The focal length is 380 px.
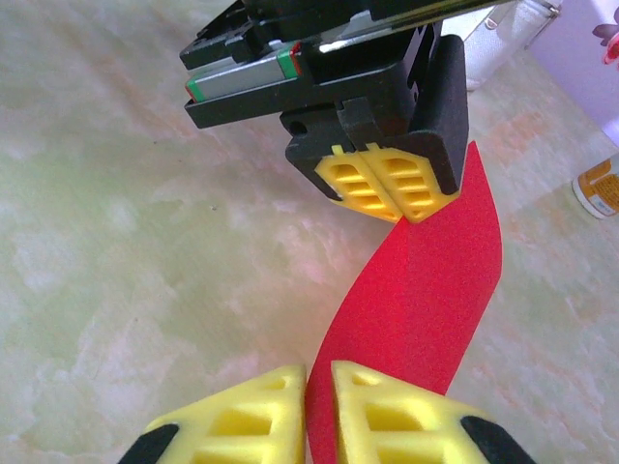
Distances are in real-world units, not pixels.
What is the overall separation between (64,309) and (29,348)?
0.051 ft

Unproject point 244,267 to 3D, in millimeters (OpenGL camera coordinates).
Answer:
(-31, -16, -174)

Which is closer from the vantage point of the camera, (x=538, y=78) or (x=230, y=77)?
(x=230, y=77)

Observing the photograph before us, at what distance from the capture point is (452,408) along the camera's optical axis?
2.63 inches

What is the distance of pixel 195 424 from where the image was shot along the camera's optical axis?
0.210 feet

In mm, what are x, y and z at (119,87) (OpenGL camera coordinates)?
(-97, 73, -188)

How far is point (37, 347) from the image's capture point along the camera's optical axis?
125 millimetres

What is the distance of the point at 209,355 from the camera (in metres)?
0.149

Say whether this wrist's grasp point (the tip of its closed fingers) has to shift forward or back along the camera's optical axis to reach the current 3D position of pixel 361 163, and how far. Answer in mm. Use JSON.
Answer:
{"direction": "forward", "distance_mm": 29}

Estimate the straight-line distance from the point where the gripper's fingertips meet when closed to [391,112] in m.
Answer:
0.070

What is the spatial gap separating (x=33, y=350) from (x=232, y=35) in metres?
0.119

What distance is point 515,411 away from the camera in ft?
0.683

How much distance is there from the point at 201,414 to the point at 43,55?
19.3cm

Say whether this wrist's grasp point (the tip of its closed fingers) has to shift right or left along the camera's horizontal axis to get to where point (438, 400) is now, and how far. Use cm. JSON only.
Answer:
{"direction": "right", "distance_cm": 2.2}

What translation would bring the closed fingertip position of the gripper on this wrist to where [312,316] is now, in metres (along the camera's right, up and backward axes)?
(-0.001, -0.003, -0.085)

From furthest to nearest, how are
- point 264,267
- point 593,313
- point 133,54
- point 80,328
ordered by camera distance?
point 593,313
point 133,54
point 264,267
point 80,328

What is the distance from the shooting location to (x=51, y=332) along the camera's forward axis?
0.129 meters

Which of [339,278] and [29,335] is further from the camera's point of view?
[339,278]

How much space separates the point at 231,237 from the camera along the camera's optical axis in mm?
178

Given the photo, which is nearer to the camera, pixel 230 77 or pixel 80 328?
pixel 230 77

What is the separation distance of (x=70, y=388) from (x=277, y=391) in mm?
91

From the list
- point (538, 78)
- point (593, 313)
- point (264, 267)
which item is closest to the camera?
point (264, 267)

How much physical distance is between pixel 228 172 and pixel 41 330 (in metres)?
0.105

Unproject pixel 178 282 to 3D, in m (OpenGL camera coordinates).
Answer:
(-0.056, -0.021, -0.157)

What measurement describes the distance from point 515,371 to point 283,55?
0.726 ft

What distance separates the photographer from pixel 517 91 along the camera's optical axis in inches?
17.29

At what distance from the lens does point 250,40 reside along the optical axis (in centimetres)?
9.8
